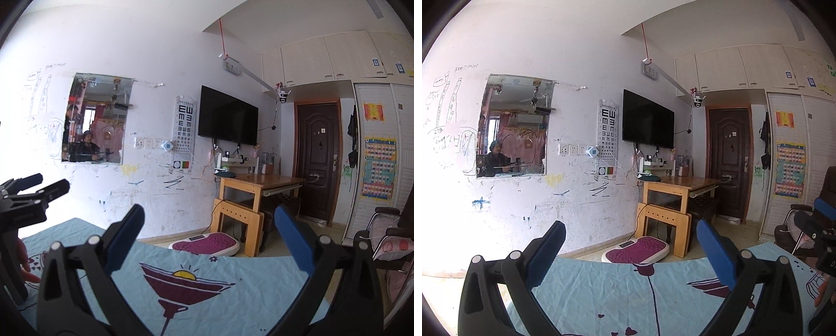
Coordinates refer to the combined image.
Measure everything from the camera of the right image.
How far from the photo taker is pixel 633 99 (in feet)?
5.181

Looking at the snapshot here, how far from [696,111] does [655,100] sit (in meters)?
1.232

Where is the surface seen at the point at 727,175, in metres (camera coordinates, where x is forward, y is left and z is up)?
(2.441, -1.720, 0.010)

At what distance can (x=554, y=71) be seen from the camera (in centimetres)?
102.8

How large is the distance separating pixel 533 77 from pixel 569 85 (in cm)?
34.2

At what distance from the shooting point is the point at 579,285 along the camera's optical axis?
211 mm

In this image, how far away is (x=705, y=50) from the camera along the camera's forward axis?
1768 millimetres

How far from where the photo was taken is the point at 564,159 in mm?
1228

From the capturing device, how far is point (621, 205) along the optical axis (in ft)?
5.573

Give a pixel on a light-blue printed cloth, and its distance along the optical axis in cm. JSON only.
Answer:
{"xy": [618, 291], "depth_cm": 20.7}

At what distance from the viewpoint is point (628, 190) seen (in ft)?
5.748

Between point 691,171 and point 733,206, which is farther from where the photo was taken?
point 691,171

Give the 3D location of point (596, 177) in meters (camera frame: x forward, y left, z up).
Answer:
(1.461, 0.310, -0.009)

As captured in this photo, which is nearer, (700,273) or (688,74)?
(700,273)

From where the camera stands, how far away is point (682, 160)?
2.307 metres

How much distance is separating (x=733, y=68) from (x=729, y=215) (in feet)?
7.999

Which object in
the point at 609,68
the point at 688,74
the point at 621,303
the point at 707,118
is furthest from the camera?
the point at 707,118

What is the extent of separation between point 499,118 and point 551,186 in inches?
27.26
